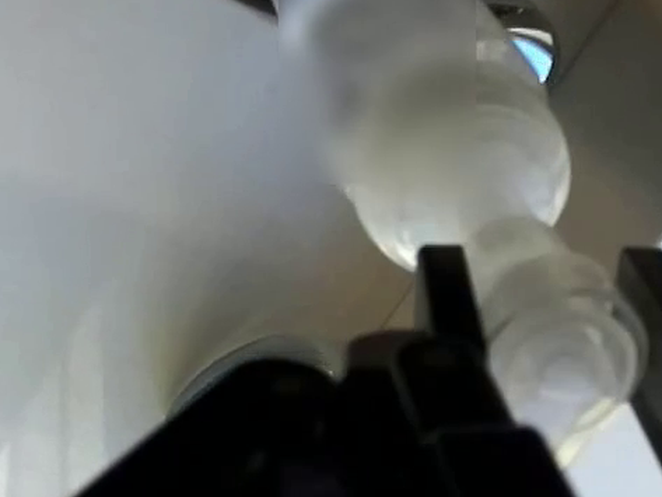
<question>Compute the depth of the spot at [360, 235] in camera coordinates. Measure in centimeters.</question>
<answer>41.9 cm.</answer>
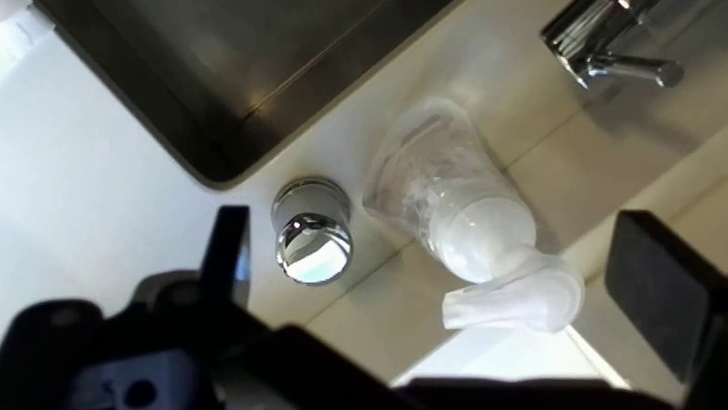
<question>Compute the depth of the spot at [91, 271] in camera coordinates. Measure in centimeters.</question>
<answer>38.6 cm.</answer>
